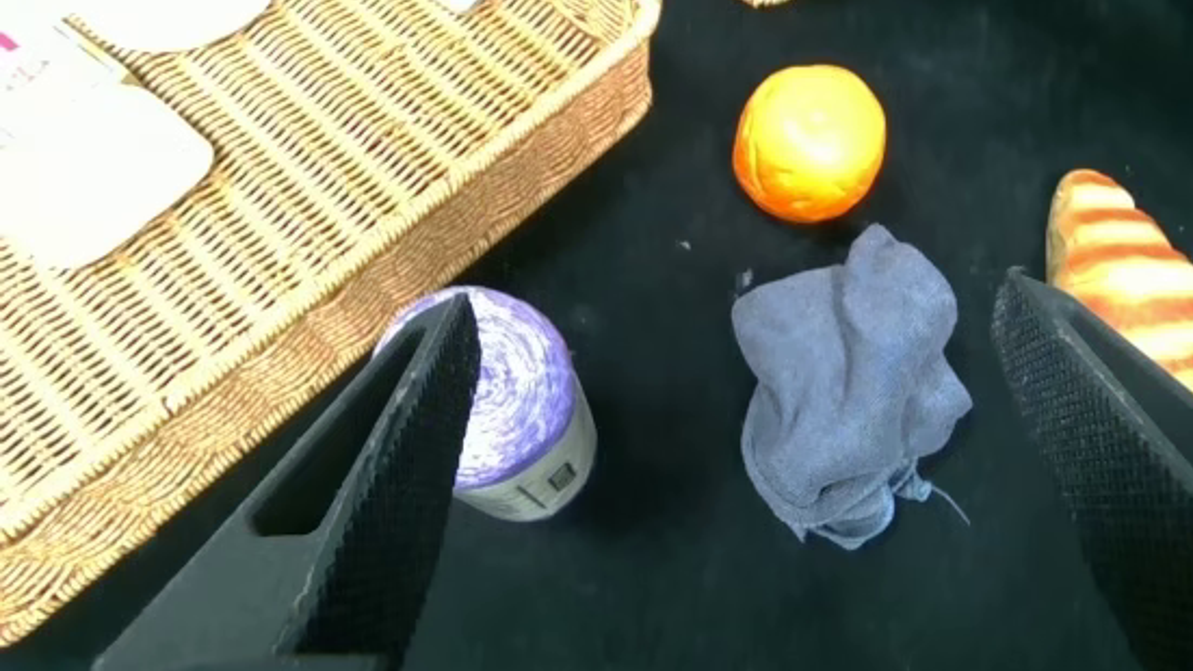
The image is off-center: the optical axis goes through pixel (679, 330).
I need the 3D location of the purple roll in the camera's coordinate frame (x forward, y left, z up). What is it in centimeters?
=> (20.7, 4.4, -3.0)
